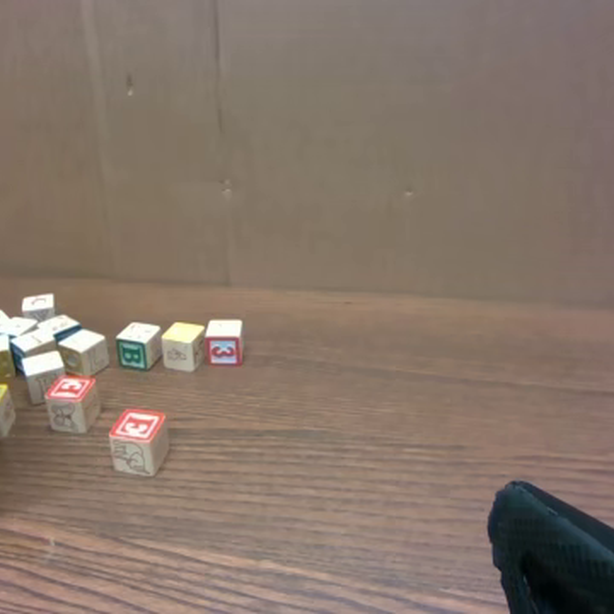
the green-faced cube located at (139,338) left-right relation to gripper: left
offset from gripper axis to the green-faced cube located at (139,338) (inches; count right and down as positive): [-3.1, 6.2]
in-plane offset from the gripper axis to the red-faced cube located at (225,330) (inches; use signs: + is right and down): [-0.1, 6.0]
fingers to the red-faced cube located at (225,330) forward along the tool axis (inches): 14.3
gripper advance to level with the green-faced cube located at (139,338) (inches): 14.1
